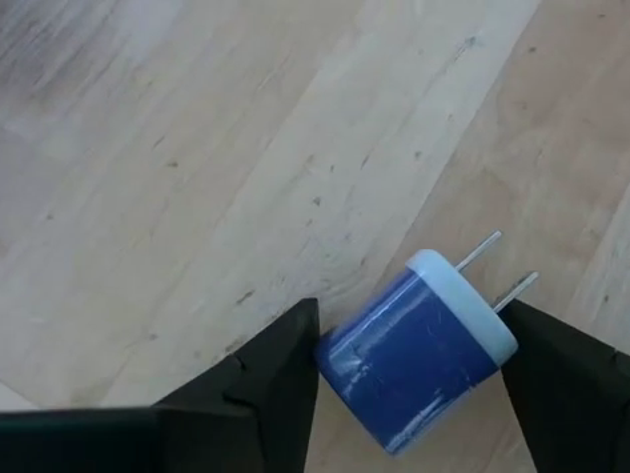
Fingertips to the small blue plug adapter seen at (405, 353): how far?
about 29 mm
